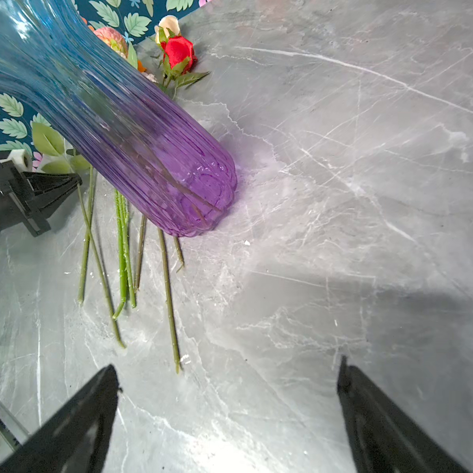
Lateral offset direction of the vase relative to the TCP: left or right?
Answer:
Should be left.
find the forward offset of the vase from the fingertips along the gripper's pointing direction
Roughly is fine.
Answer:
Approx. 144 mm.
